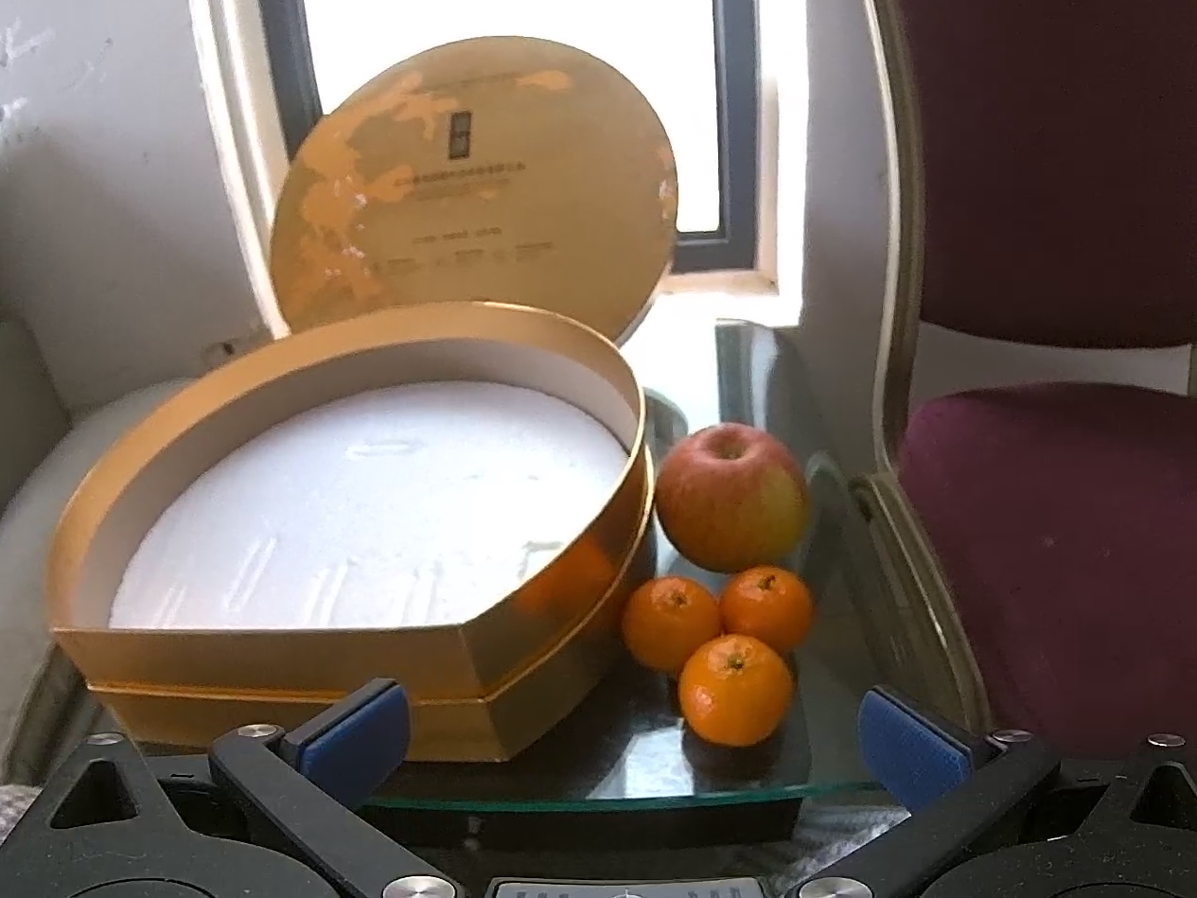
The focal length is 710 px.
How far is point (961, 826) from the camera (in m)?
0.069
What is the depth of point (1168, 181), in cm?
44.4
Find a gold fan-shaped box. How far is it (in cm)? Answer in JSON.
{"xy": [480, 217], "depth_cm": 53.1}
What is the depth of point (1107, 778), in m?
0.075
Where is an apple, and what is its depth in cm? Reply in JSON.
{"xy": [732, 502], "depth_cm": 34.7}
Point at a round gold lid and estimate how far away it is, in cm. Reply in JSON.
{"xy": [512, 169], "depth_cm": 52.3}
